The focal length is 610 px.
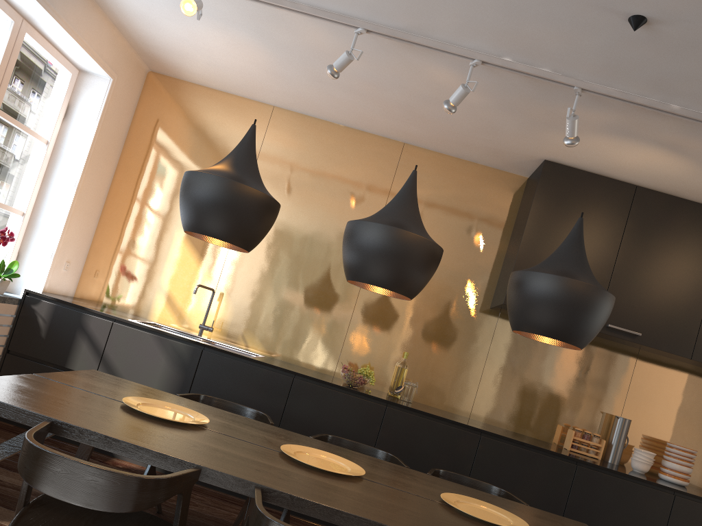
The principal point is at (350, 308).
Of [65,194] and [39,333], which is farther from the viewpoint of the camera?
[65,194]

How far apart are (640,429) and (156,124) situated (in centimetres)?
441

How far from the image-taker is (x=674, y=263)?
412cm

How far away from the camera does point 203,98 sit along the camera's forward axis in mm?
4820

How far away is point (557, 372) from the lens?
4.57 m

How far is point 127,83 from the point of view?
4.60 meters

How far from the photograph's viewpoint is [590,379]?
15.0ft

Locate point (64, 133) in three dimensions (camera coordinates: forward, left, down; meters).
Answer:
(4.35, 2.06, -1.26)

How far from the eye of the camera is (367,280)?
2.33 meters

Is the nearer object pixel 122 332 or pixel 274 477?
pixel 274 477

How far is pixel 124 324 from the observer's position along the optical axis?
4028 millimetres

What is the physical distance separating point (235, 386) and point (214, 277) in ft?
3.68

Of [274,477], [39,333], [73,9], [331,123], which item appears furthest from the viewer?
[331,123]

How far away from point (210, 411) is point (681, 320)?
3.18 m

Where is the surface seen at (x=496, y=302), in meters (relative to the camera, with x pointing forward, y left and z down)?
(4.41, -1.06, -0.04)

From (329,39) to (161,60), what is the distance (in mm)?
1743

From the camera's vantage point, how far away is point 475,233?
4665 millimetres

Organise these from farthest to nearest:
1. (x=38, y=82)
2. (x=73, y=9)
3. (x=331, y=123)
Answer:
(x=38, y=82)
(x=331, y=123)
(x=73, y=9)

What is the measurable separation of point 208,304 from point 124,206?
1033 mm

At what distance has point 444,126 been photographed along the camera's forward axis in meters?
4.18

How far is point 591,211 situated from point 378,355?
1831 millimetres

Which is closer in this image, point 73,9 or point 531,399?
point 73,9

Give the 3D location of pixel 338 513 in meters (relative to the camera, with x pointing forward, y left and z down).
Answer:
(1.85, 0.04, 0.62)
